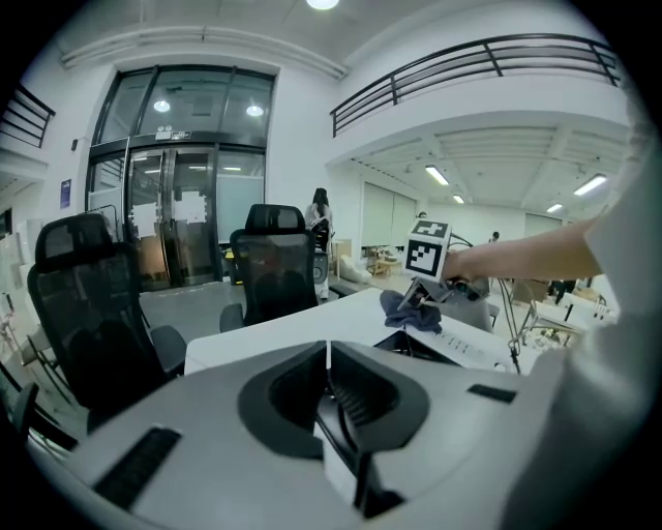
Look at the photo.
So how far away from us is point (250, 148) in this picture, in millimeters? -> ~2283 mm
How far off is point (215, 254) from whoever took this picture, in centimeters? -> ~240.4 cm
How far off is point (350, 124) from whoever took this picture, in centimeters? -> ~235.5 cm
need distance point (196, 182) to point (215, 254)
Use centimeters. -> ~128.7 cm
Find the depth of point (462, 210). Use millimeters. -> ~3998 mm
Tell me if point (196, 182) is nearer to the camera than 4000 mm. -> yes
